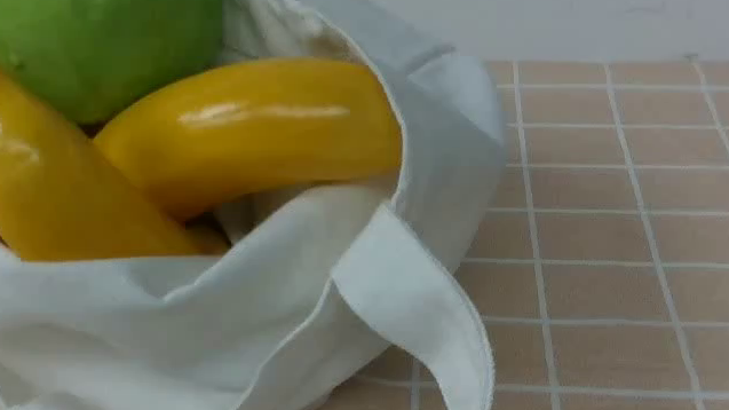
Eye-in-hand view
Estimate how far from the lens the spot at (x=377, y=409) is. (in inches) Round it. 14
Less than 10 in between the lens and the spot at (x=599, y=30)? No.
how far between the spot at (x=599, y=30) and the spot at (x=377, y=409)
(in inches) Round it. 11
